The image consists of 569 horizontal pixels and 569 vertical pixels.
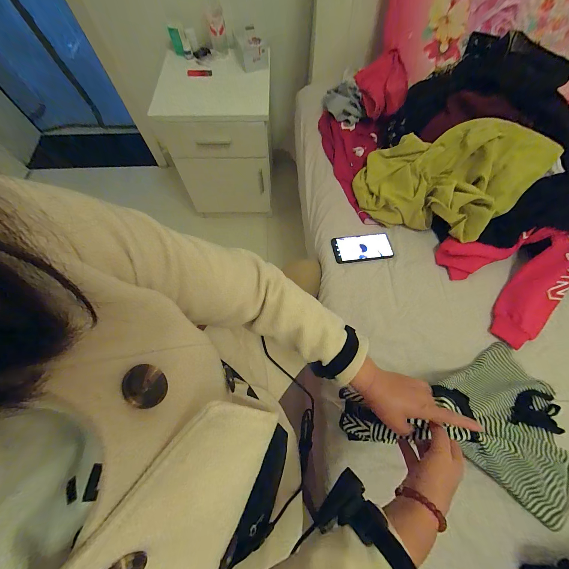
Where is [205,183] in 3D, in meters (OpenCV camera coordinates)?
(-0.339, -0.438, 1.111)

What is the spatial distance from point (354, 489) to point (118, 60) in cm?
158.5

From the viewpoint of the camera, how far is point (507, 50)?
2.335 feet

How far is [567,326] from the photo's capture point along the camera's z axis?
629 millimetres

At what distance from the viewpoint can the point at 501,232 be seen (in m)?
0.706

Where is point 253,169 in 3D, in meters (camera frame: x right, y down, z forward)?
(-0.122, -0.451, 1.014)

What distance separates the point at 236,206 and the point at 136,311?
115.2 centimetres

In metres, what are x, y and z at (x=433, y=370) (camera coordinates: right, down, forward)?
(0.338, 0.196, 0.583)

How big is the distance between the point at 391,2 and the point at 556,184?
2.250 feet

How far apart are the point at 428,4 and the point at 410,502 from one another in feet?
3.660

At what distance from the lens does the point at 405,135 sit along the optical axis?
0.707m

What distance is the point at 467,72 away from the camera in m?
0.736

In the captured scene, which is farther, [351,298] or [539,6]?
[539,6]

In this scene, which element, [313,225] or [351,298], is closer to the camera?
[351,298]

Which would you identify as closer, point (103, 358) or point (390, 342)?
point (103, 358)

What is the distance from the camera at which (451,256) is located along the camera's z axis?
674mm

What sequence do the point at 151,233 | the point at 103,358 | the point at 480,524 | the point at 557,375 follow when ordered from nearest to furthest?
the point at 103,358
the point at 151,233
the point at 480,524
the point at 557,375

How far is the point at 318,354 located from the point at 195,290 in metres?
0.191

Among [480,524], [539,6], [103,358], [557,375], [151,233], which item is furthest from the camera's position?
[539,6]

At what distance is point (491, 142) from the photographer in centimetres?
63.2

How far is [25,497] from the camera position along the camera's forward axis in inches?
5.17

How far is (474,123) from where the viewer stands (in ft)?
2.111

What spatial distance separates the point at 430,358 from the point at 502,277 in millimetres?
287
